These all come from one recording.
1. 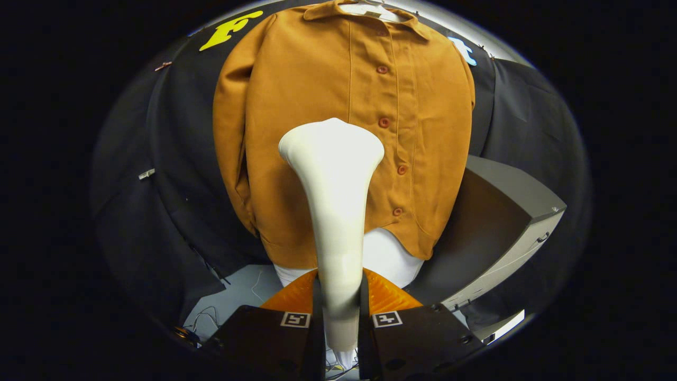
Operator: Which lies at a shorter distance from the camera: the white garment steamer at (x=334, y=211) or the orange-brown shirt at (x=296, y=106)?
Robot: The white garment steamer.
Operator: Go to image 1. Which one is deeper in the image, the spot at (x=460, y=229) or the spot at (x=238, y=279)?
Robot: The spot at (x=238, y=279).
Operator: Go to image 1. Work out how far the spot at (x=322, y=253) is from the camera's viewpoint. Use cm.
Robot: 11.4 centimeters.
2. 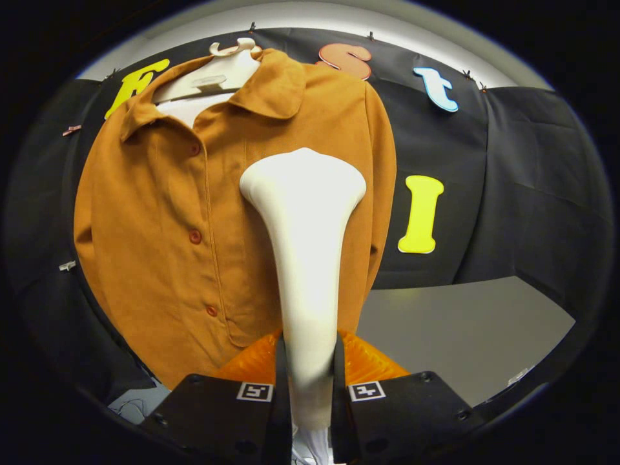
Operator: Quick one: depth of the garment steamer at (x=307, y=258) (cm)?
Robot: 11.6 centimeters.
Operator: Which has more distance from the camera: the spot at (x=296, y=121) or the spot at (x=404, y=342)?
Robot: The spot at (x=404, y=342).
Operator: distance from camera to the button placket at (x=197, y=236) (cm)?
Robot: 19.0 centimeters.
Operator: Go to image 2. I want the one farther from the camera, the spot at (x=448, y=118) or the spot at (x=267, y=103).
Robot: The spot at (x=448, y=118).
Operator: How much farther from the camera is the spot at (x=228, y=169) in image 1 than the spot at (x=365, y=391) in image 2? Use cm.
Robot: 14.8 centimeters.
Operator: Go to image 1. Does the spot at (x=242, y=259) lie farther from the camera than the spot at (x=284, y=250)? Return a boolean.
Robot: True
